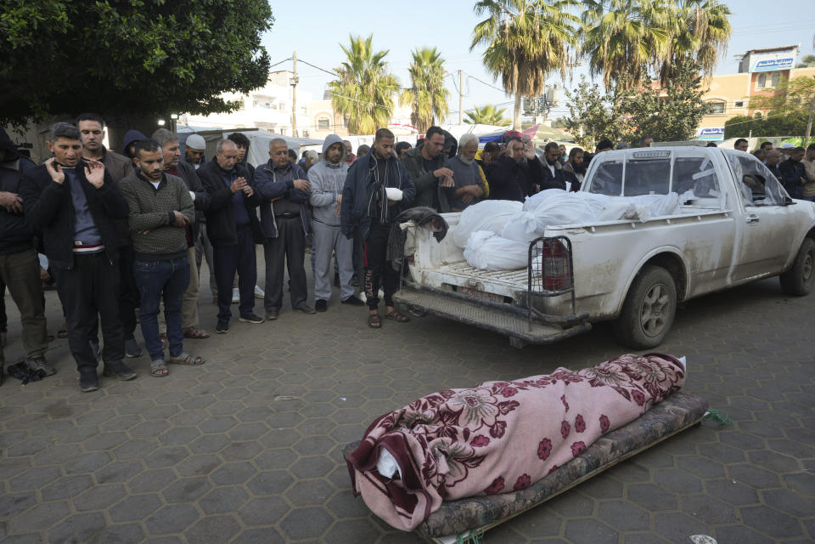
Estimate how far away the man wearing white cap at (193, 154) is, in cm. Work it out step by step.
Endpoints: (195, 133), (195, 169)
Actual size ≈ 39.7 cm
Size in pixels = 169 − 133 = 36 px
Focal length ≈ 510 px
Distance from the camera = focal length × actual size ÷ size in pixels = 510 × 39.7 ÷ 36 = 562.4 cm
